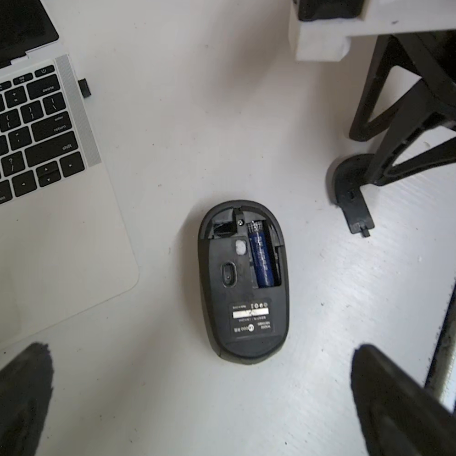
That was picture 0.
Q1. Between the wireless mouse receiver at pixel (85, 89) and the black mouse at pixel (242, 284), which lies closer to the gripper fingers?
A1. The black mouse

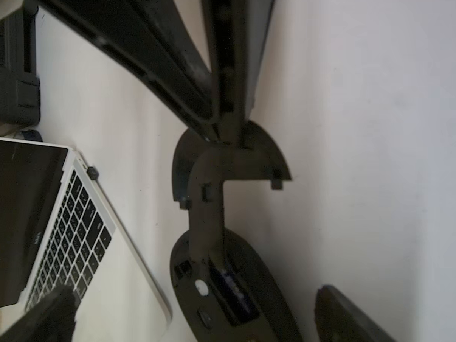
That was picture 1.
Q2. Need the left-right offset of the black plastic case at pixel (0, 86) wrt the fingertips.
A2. Left by 264 millimeters

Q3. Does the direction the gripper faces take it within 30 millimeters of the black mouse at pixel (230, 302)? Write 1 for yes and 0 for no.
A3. 0

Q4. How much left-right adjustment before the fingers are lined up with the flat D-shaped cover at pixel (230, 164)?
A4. Right by 14 millimeters

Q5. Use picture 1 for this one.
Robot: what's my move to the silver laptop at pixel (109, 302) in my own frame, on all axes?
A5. Left by 87 millimeters, down by 149 millimeters, forward by 101 millimeters

